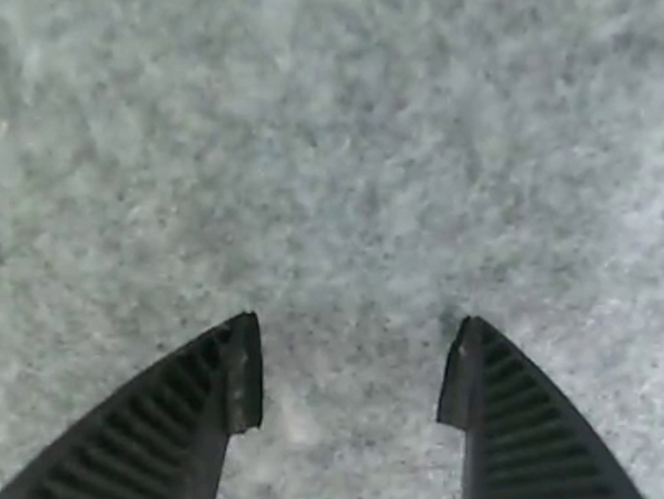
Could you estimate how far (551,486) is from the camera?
0.092 metres

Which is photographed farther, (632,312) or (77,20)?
(632,312)

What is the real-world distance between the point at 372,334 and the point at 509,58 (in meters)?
0.049

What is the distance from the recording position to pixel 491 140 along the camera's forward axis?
0.373 ft

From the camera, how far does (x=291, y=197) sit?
115 millimetres

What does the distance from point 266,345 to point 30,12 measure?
6.2 cm

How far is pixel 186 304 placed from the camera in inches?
4.77

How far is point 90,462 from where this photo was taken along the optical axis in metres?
0.093

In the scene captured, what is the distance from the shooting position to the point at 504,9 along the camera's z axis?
0.107 m

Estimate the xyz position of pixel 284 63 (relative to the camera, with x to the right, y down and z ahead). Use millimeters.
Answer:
(-7, -27, 108)

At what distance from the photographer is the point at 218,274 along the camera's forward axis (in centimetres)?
11.9

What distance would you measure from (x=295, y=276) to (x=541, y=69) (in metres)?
0.050

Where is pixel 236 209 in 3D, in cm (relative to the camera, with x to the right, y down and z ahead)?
(-1.5, -0.6, 11.6)

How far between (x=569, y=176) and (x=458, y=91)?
23 millimetres

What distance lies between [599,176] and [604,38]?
0.069 ft

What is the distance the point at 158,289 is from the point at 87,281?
0.037ft

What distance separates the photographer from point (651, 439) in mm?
135

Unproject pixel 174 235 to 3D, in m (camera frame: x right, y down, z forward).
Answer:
(-0.025, -0.002, 0.117)

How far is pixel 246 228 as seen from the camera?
0.117m
